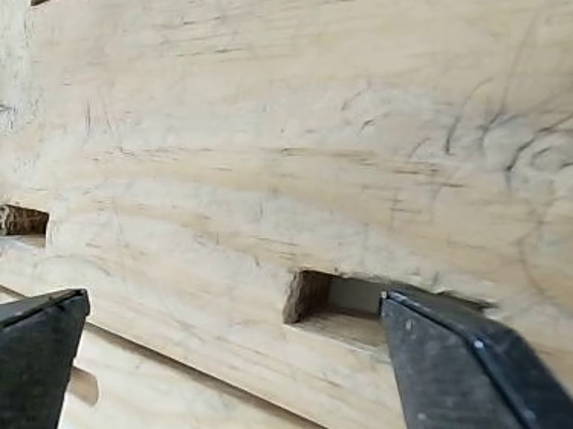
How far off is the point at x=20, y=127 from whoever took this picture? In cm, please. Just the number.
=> 17.3
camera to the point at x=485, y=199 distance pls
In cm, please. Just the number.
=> 9.2
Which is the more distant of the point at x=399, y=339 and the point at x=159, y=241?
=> point at x=159, y=241
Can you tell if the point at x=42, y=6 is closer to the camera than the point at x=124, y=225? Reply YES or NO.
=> NO
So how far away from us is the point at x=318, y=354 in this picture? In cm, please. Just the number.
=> 10.1
